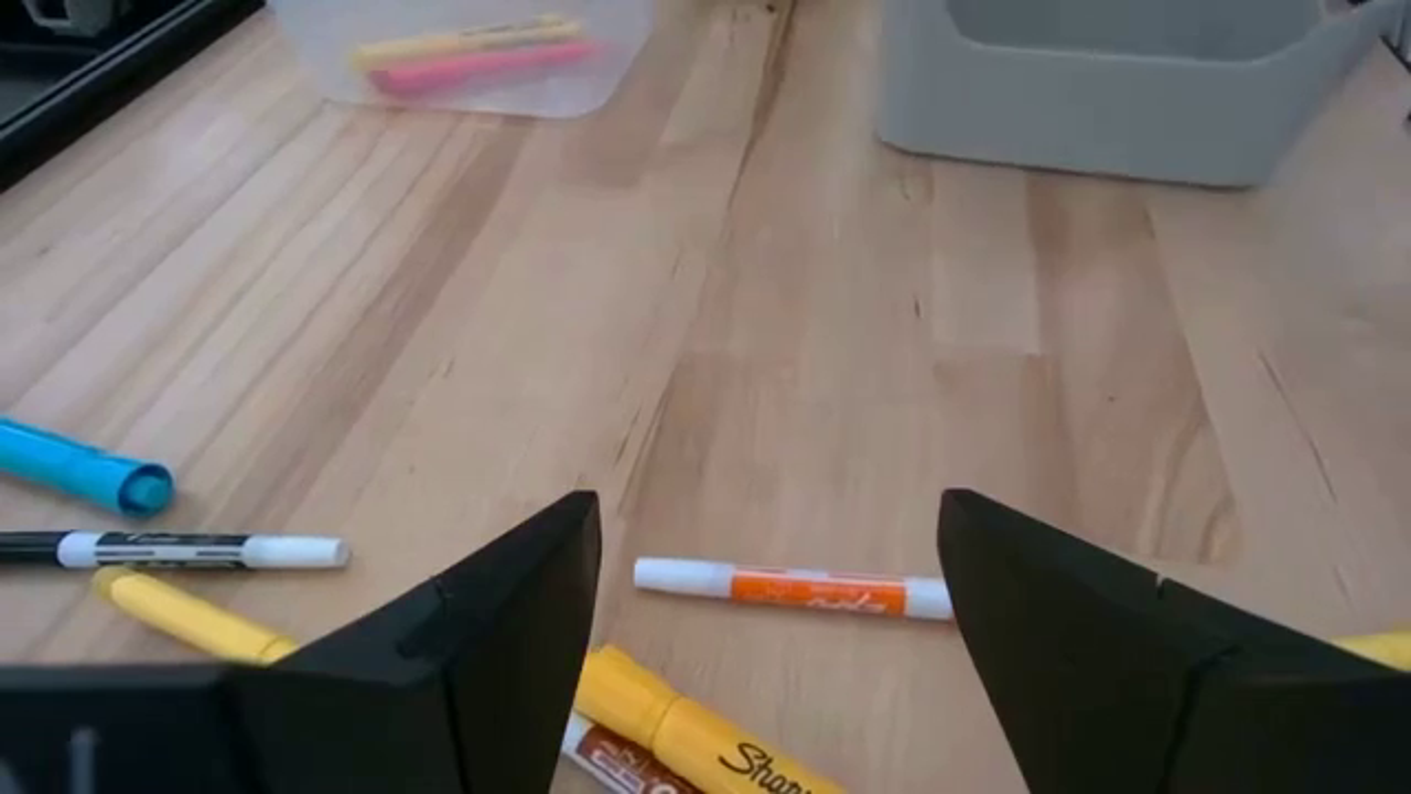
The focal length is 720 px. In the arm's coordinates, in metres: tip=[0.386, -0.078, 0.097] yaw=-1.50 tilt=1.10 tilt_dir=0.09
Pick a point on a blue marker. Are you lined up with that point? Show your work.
Blue marker: at (80, 466)
Where the gripper would land if lowered vertically: (764, 744)
Error right in the image ≈ -0.221 m
Error up in the image ≈ 0.082 m
Image right, in the arm's axes = (cos(yaw), sin(yaw)) = (cos(-1.50), sin(-1.50)) = (0.071, -0.997)
Image up, in the arm's axes = (-sin(yaw), cos(yaw)) = (0.997, 0.071)
Move = error right × image right + error up × image up = -0.221 × (0.071, -0.997) + 0.082 × (0.997, 0.071) = (0.066, 0.226) m
Target = tip + move = (0.386, -0.078) + (0.066, 0.226) = (0.452, 0.148) m
Length of the move = √(0.066² + 0.226²) = 0.235 m
Lined up (within 0.02 m)? 0.235 ≥ 0.02, so no
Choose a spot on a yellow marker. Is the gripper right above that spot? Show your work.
Yellow marker: at (660, 728)
Where the gripper would land if lowered vertically: (764, 744)
Error right in the image ≈ -0.025 m
Error up in the image ≈ -0.001 m
Image right, in the arm's axes = (cos(yaw), sin(yaw)) = (cos(-1.50), sin(-1.50)) = (0.071, -0.997)
Image up, in the arm's axes = (-sin(yaw), cos(yaw)) = (0.997, 0.071)
Move = error right × image right + error up × image up = -0.025 × (0.071, -0.997) + (-0.001) × (0.997, 0.071) = (-0.003, 0.025) m
Target = tip + move = (0.386, -0.078) + (-0.003, 0.025) = (0.383, -0.053) m
Length of the move = √((-0.003)² + 0.025²) = 0.025 m
Lined up (within 0.02 m)? 0.025 ≥ 0.02, so no
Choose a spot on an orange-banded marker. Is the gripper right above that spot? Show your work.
Orange-banded marker: at (799, 589)
Where the gripper would land if lowered vertically: (764, 744)
Error right in the image ≈ 0.012 m
Error up in the image ≈ 0.038 m
Image right, in the arm's axes = (cos(yaw), sin(yaw)) = (cos(-1.50), sin(-1.50)) = (0.071, -0.997)
Image up, in the arm's axes = (-sin(yaw), cos(yaw)) = (0.997, 0.071)
Move = error right × image right + error up × image up = 0.012 × (0.071, -0.997) + 0.038 × (0.997, 0.071) = (0.039, -0.009) m
Target = tip + move = (0.386, -0.078) + (0.039, -0.009) = (0.425, -0.087) m
Length of the move = √(0.039² + (-0.009)²) = 0.040 m
Lined up (within 0.02 m)? 0.040 ≥ 0.02, so no
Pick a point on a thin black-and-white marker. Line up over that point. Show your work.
Thin black-and-white marker: at (179, 550)
Where the gripper would land if lowered vertically: (764, 744)
Error right in the image ≈ -0.178 m
Error up in the image ≈ 0.055 m
Image right, in the arm's axes = (cos(yaw), sin(yaw)) = (cos(-1.50), sin(-1.50)) = (0.071, -0.997)
Image up, in the arm's axes = (-sin(yaw), cos(yaw)) = (0.997, 0.071)
Move = error right × image right + error up × image up = -0.178 × (0.071, -0.997) + 0.055 × (0.997, 0.071) = (0.042, 0.181) m
Target = tip + move = (0.386, -0.078) + (0.042, 0.181) = (0.428, 0.103) m
Length of the move = √(0.042² + 0.181²) = 0.186 m
Already lined up (within 0.02 m)? 0.186 ≥ 0.02, so no
